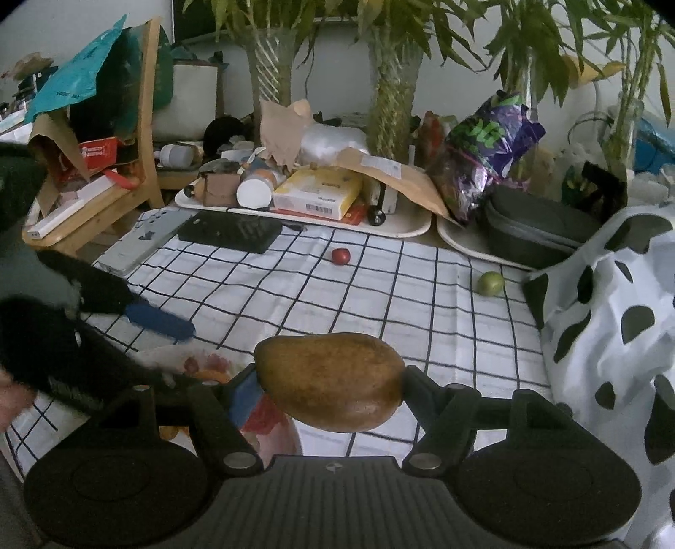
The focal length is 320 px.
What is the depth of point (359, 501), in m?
0.044
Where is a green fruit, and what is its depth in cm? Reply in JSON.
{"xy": [490, 284], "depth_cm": 32.6}
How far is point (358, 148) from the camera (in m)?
0.492
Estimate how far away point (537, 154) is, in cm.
52.4
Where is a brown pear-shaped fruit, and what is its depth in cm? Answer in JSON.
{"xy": [333, 382], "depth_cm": 12.2}
